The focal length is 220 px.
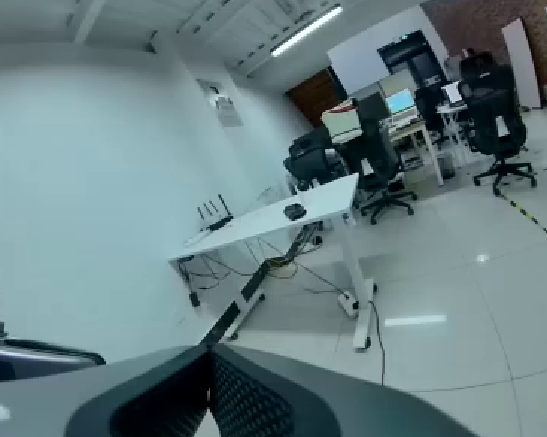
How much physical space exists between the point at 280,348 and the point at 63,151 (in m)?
1.794

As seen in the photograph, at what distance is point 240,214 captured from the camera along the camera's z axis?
210.8 centimetres

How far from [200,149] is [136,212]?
0.992 m

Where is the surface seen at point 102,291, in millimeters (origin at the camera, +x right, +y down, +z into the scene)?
(-908, 394, 943)

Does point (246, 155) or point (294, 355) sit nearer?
point (294, 355)

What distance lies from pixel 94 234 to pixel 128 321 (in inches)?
21.44

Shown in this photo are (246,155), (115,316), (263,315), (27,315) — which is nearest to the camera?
(27,315)

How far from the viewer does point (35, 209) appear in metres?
0.743

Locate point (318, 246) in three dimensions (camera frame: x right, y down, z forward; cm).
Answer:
(48.2, 29.7, 244.8)

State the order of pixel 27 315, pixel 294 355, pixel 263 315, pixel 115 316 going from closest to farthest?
pixel 27 315
pixel 115 316
pixel 294 355
pixel 263 315

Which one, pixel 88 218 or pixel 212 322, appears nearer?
pixel 88 218

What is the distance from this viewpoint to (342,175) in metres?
2.934

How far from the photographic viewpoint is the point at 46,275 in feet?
2.352

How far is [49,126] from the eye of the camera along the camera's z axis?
35.14 inches

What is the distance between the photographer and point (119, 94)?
1.405m

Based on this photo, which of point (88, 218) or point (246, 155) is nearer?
point (88, 218)

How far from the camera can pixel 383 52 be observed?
5504 mm

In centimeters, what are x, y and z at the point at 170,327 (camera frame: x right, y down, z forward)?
(-63.2, 70.1, 123.1)

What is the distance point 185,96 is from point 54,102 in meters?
1.263

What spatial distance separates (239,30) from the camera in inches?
103.79

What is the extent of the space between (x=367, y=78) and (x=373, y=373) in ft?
22.524

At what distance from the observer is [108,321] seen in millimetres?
913

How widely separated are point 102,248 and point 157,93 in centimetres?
154.2
